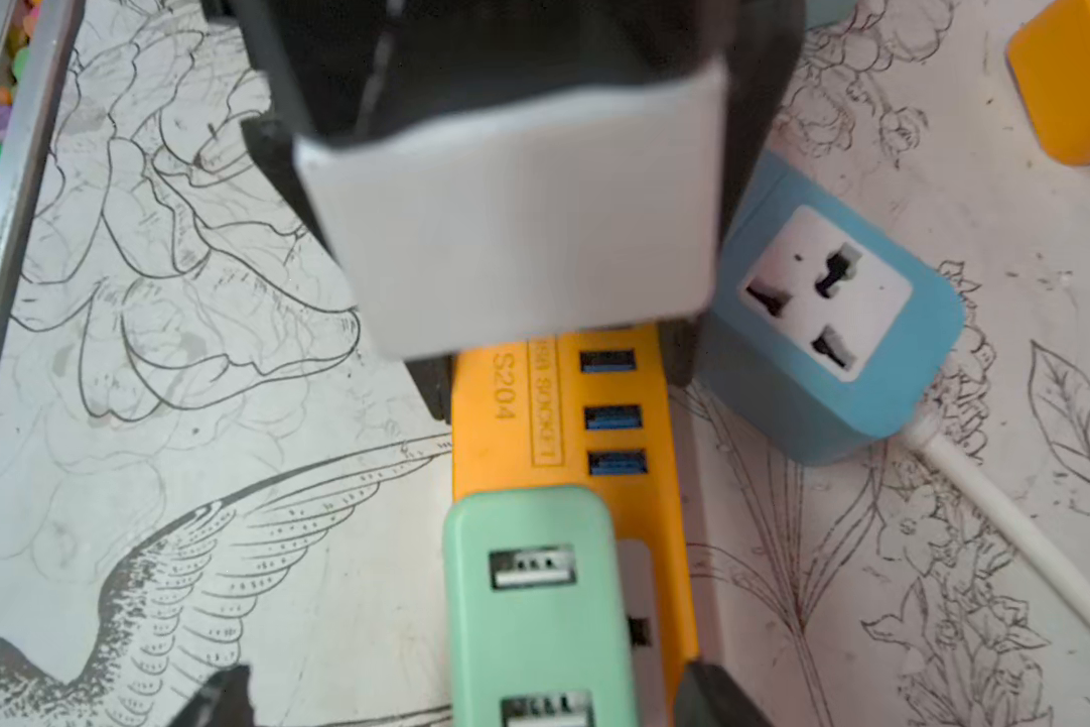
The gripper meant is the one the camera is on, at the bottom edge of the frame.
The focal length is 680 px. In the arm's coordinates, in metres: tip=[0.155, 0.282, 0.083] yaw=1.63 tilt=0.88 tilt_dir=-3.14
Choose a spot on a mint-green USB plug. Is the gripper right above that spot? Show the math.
Mint-green USB plug: pixel (535, 648)
Spot straight below the gripper: (470, 711)
Error right in the picture ≈ 0.010 m
Error up in the picture ≈ 0.008 m
Picture right, in the arm's axes = (cos(yaw), sin(yaw)) = (cos(1.63), sin(1.63)) = (-0.059, 0.998)
Picture up, in the arm's axes = (-sin(yaw), cos(yaw)) = (-0.998, -0.059)
Move = error right · picture right + error up · picture up = 0.010 · (-0.059, 0.998) + 0.008 · (-0.998, -0.059) = (-0.009, 0.010) m
Target = tip + move = (0.155, 0.282) + (-0.009, 0.010) = (0.146, 0.292) m
Length of the move = √((-0.009)² + 0.010²) = 0.013 m
Lined up (within 0.02 m)? 0.013 < 0.02, so yes
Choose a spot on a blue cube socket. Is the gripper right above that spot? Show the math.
Blue cube socket: pixel (832, 306)
Spot straight below the gripper: (470, 711)
Error right in the picture ≈ 0.091 m
Error up in the picture ≈ 0.080 m
Picture right, in the arm's axes = (cos(yaw), sin(yaw)) = (cos(1.63), sin(1.63)) = (-0.059, 0.998)
Picture up, in the arm's axes = (-sin(yaw), cos(yaw)) = (-0.998, -0.059)
Move = error right · picture right + error up · picture up = 0.091 · (-0.059, 0.998) + 0.080 · (-0.998, -0.059) = (-0.085, 0.086) m
Target = tip + move = (0.155, 0.282) + (-0.085, 0.086) = (0.070, 0.368) m
Length of the move = √((-0.085)² + 0.086²) = 0.121 m
Lined up (within 0.02 m)? 0.121 ≥ 0.02, so no
